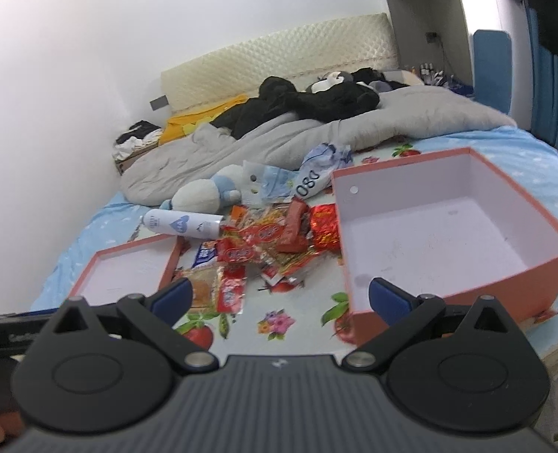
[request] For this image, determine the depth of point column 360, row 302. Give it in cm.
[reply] 39.1 cm
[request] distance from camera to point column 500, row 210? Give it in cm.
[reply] 37.8 cm
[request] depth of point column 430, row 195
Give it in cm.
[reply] 51.7 cm
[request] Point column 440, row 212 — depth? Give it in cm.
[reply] 49.7 cm
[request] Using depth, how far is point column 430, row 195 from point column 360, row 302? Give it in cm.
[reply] 29.4 cm
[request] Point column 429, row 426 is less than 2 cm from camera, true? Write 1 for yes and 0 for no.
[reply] 0
